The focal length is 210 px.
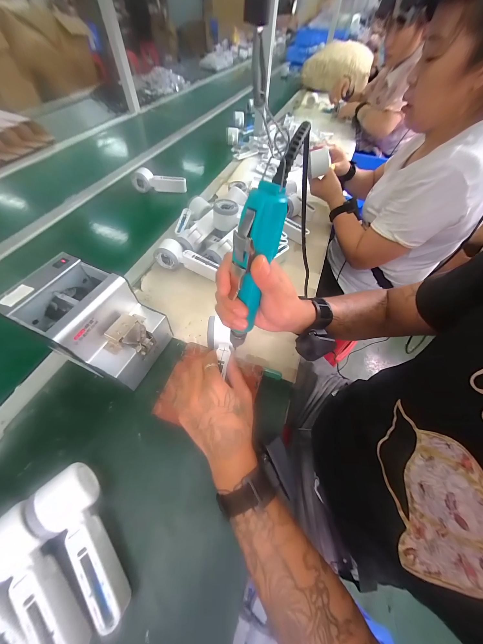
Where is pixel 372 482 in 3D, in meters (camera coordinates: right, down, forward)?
(0.216, 0.265, 0.354)

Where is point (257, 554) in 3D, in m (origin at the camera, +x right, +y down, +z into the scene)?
(0.016, 0.238, 0.220)

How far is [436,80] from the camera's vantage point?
414mm

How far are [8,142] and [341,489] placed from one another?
1.506 metres

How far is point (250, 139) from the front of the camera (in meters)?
0.969

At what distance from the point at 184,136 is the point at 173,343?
130.7cm

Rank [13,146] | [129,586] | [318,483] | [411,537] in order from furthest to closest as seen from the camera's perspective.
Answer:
[13,146] → [318,483] → [129,586] → [411,537]

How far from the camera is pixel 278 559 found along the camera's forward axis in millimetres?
215

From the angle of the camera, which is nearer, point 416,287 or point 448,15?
point 416,287

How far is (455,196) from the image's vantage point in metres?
0.441

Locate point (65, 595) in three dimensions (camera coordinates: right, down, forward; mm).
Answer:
(-196, 305, 239)

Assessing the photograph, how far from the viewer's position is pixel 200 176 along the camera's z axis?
1598 millimetres

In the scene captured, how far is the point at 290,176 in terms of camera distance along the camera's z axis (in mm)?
858

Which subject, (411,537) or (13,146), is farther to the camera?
(13,146)

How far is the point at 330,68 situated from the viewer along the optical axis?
159.1 centimetres

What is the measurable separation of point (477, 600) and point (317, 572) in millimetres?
123

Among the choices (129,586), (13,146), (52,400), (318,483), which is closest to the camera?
(129,586)

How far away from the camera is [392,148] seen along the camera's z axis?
3.855ft

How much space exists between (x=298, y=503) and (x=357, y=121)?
1691mm

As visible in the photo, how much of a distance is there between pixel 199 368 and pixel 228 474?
0.431 ft

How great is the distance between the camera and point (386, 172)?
639mm

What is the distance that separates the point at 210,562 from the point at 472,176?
783 millimetres
